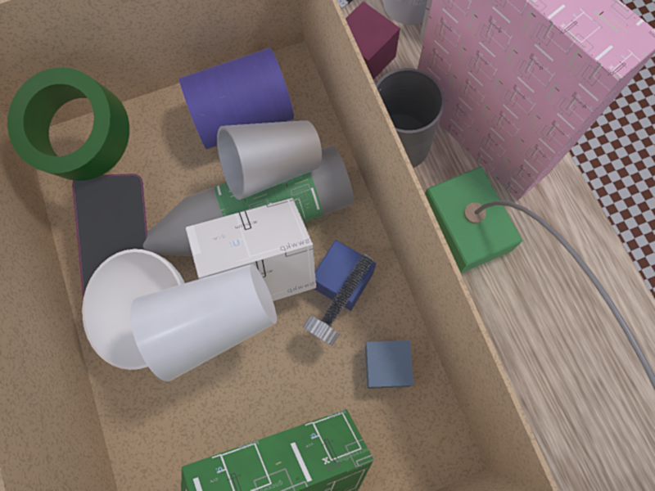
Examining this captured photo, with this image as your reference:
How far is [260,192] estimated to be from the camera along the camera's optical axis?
0.663 m

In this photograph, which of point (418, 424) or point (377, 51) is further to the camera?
point (377, 51)

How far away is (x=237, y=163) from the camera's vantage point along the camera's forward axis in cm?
65.4

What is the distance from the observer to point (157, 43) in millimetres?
704

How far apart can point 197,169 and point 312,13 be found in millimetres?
241

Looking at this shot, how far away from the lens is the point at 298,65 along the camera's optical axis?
31.26 inches

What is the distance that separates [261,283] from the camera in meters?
0.562

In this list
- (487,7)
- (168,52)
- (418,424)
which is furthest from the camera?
(168,52)

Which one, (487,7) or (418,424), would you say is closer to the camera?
(487,7)

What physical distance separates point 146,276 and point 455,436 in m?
0.393

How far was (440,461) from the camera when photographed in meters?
0.651

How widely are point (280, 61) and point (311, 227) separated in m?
0.243

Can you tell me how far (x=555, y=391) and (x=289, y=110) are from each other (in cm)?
45.2

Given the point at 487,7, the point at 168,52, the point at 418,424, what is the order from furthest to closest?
1. the point at 168,52
2. the point at 418,424
3. the point at 487,7

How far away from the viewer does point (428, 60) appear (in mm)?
683

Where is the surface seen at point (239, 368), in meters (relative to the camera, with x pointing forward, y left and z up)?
(0.683, 0.103, -0.144)

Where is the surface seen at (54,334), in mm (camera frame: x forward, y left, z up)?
(634, 297, -97)

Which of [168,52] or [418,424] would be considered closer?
[418,424]

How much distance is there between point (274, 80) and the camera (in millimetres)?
673

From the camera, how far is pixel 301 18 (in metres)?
0.758

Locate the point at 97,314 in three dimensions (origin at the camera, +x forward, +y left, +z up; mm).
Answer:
(651, 257, -77)

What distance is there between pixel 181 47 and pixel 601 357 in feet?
2.066

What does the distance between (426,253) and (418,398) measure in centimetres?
20.1
